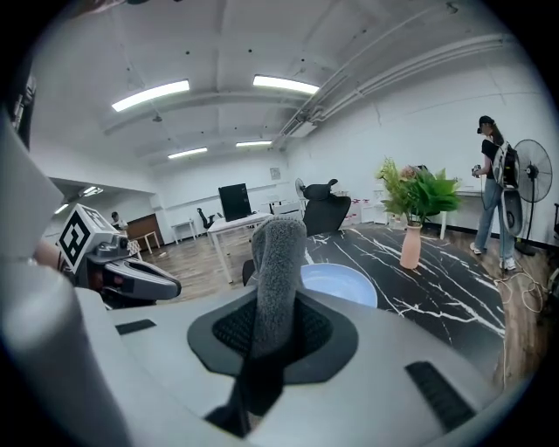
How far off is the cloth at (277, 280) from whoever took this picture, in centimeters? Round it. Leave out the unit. 8
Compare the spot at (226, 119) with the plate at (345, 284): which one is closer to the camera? plate at (345, 284)
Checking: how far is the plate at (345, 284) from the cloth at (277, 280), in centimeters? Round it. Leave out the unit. 32
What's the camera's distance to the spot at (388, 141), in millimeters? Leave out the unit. 2023
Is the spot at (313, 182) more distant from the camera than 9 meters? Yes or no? No.
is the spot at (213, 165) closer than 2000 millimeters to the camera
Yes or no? No.
